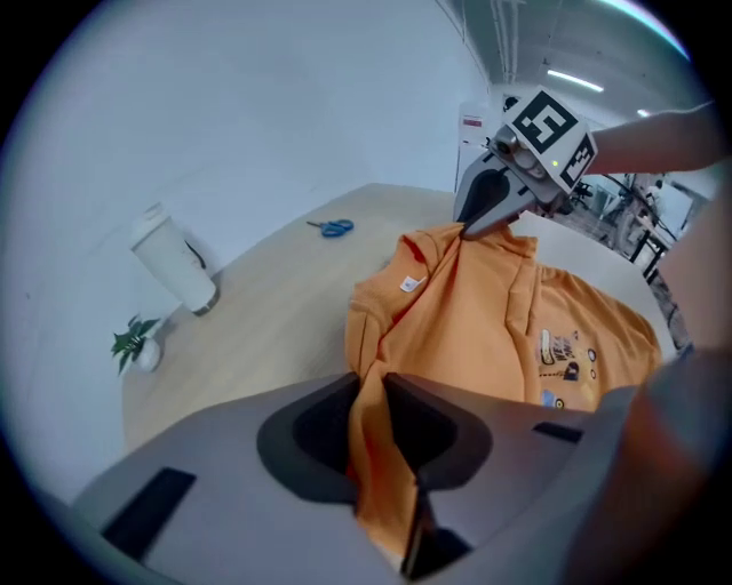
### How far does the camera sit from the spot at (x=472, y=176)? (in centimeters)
Around 18.0 centimeters.

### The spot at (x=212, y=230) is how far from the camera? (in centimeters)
Around 28.4 centimeters.

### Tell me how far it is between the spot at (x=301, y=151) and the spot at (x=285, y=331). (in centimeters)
Around 46.1 centimeters.

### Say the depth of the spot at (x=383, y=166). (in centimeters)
Around 64.8 centimeters.

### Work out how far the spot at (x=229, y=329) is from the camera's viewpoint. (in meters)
Around 0.214 meters.

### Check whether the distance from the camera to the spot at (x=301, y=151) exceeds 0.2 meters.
Yes.

